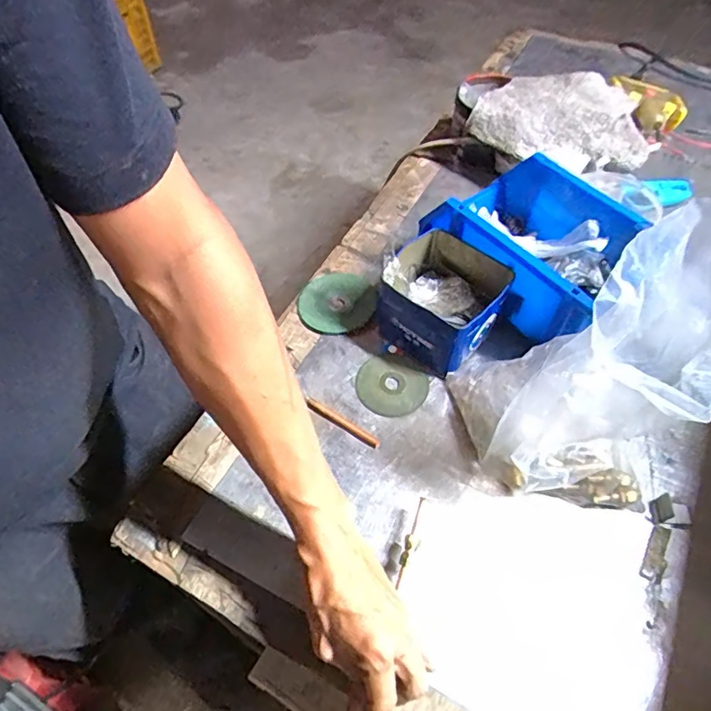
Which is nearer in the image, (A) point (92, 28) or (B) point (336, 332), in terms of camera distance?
(A) point (92, 28)

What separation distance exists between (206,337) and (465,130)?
23.77 inches

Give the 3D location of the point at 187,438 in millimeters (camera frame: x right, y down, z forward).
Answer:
(-178, 88, 561)

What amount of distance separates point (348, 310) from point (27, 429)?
376mm

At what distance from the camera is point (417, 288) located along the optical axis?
62.6 centimetres

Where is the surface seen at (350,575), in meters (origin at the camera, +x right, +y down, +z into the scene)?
(-0.003, 0.162, 0.391)

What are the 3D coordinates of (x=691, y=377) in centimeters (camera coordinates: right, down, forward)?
(23.9, 1.6, 37.6)

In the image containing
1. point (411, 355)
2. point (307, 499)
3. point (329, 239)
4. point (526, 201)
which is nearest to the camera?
point (307, 499)

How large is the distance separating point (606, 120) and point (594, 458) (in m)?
0.45

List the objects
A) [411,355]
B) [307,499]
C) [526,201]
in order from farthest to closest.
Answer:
[526,201] → [411,355] → [307,499]

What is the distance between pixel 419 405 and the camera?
574 mm

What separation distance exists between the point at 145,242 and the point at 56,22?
0.10 m

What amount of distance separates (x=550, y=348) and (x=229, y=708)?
36.74 inches

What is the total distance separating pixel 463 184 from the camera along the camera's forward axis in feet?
2.58

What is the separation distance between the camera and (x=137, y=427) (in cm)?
58.8

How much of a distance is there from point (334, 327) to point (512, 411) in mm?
245

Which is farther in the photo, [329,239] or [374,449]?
[329,239]

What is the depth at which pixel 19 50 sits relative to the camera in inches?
8.06

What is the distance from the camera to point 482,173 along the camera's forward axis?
30.50 inches

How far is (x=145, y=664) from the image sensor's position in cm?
103.2

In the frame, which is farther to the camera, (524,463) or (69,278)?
(524,463)

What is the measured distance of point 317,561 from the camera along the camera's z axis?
0.39m

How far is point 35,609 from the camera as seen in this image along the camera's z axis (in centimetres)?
54.1
